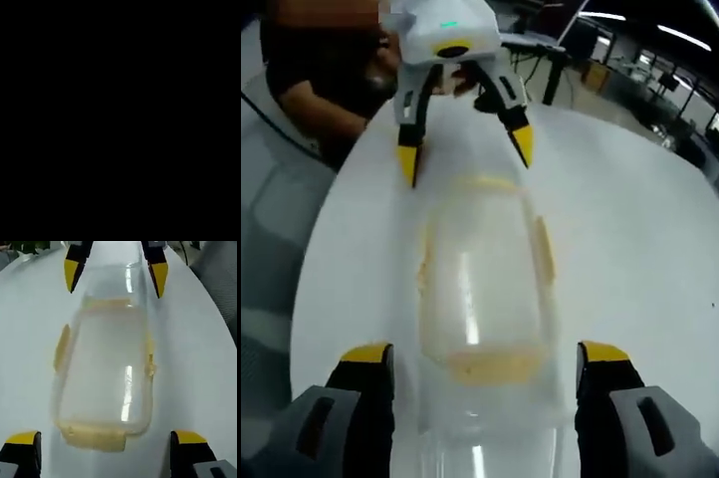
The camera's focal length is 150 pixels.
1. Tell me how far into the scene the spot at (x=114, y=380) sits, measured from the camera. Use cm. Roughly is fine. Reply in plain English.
Maybe 16 cm.
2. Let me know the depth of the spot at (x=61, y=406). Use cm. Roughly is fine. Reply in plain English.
Its depth is about 15 cm.
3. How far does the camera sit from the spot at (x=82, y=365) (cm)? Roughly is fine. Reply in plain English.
Close to 18 cm.
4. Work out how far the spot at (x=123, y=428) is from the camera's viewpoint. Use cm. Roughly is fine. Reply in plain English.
13 cm from the camera.
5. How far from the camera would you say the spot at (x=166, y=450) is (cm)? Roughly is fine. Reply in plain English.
It's 12 cm away.
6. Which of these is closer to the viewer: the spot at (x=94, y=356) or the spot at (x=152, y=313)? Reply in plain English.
It's the spot at (x=94, y=356).
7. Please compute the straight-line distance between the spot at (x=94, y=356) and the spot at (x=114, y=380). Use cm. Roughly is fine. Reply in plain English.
Estimated: 4 cm.
